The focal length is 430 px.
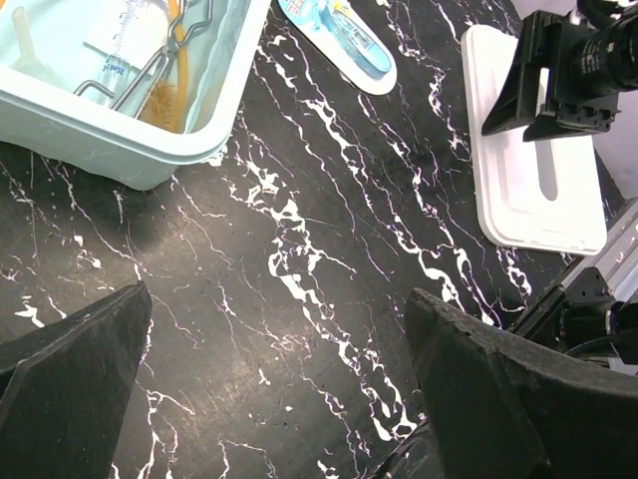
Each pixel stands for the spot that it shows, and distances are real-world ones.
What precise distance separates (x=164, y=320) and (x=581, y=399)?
0.312 meters

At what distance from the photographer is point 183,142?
0.709ft

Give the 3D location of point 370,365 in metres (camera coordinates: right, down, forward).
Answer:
(0.047, 0.119, 0.410)

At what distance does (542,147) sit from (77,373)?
24.13 inches

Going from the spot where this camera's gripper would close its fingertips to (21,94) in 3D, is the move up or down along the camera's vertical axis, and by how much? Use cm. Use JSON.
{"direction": "up", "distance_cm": 8.6}

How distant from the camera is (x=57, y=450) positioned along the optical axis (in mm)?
85

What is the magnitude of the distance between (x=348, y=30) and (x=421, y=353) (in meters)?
0.427

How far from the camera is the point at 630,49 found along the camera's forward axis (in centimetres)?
36.2

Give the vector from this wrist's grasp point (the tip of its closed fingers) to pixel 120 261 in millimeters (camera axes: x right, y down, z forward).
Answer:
(-139, -2, 175)

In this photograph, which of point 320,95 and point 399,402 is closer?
point 399,402

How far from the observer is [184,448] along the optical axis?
1.045 ft

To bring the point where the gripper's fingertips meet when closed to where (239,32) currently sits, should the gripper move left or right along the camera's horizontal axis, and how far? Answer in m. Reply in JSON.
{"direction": "left", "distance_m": 0.031}

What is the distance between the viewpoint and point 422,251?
0.469 meters

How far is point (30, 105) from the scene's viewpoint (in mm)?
190

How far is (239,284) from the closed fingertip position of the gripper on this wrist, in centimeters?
22.4

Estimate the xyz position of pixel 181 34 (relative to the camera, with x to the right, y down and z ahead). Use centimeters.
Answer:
(-12.3, -18.4, 37.7)

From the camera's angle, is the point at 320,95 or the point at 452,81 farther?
the point at 452,81

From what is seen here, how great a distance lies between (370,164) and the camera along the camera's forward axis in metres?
0.460

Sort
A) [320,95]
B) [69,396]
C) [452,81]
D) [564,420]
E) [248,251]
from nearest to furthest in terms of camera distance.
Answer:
1. [564,420]
2. [69,396]
3. [248,251]
4. [320,95]
5. [452,81]

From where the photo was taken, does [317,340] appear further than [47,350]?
Yes

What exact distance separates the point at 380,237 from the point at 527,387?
369mm

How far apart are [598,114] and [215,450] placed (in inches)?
18.13

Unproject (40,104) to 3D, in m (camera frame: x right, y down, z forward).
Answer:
(-0.129, -0.063, 0.188)

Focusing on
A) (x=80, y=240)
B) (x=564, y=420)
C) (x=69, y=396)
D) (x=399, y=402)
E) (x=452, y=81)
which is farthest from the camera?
(x=452, y=81)

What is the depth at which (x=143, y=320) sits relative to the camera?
5.59 inches

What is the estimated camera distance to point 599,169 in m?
0.659
